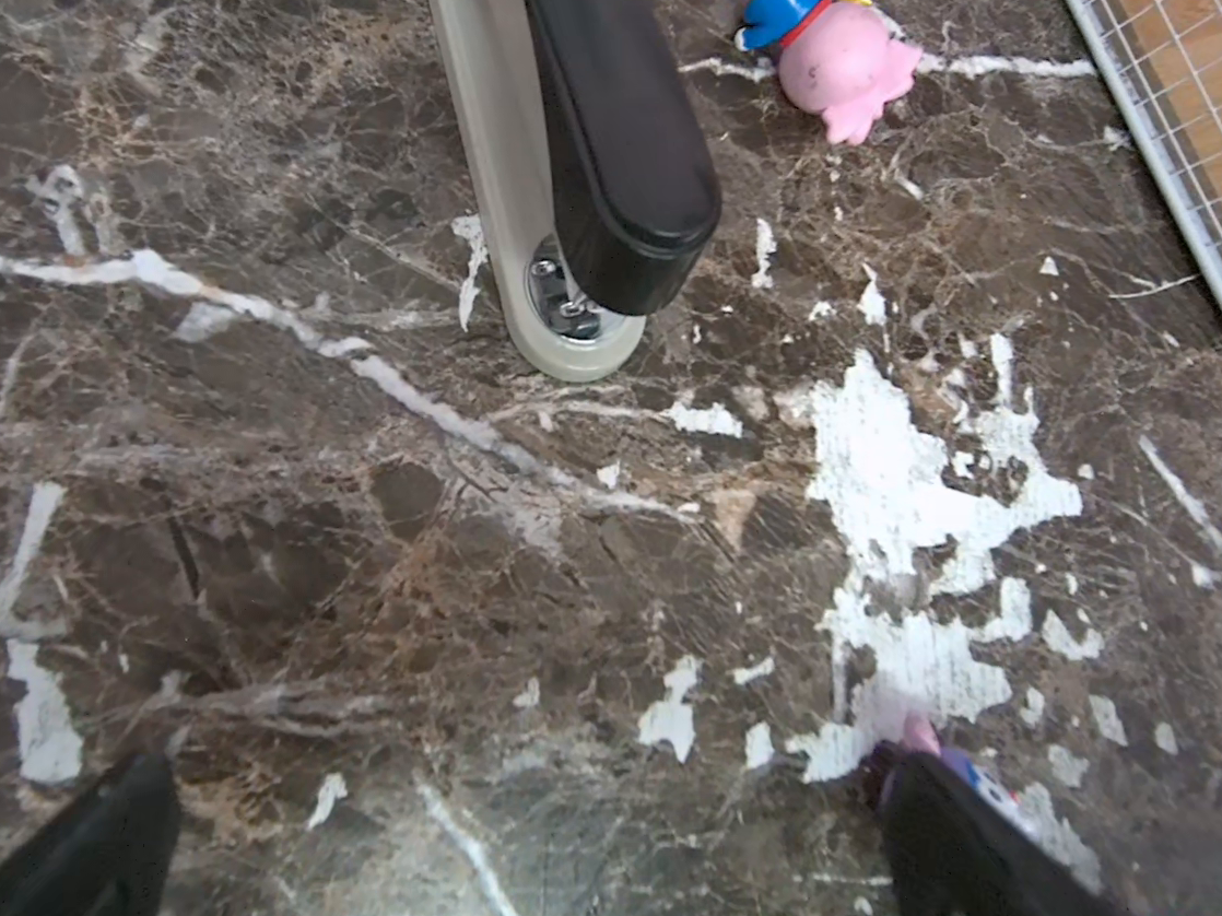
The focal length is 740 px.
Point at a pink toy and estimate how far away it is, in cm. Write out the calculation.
Position in the image: (847, 69)
Edge pixels: (800, 29), (885, 105)
Size in the image = √((885 - 800)² + (105 - 29)²) = 114 px
Physical size ≈ 3.4 cm
Distance from the camera = focal length × physical size / size in the image = 740 × 3.4 / 114 = 22.1 cm
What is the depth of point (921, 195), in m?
0.231
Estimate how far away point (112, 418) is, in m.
0.159
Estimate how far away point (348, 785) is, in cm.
15.6
